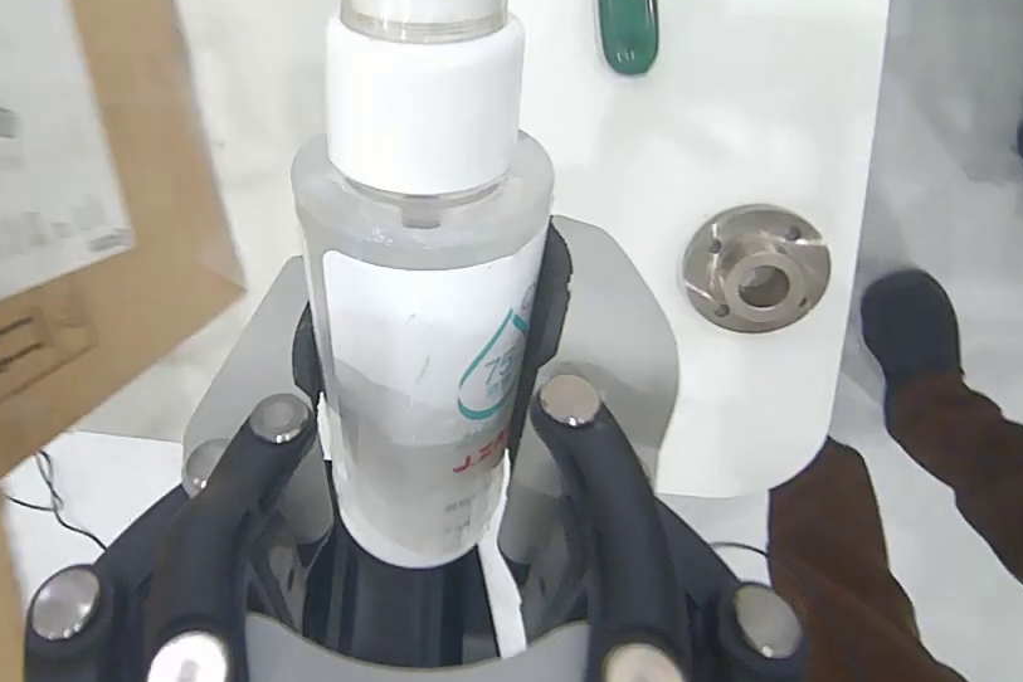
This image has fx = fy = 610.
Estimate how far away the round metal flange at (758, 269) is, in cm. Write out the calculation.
Physical span ≈ 5.7 cm
Opposite edges: (683, 269), (829, 269)
Span in the image = 829 − 683 = 146 px
Depth = focal length × physical span ÷ span in the image = 610 × 5.7 ÷ 146 = 23.8 cm
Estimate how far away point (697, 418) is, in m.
0.28
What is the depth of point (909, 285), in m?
0.74
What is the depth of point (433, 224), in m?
0.08
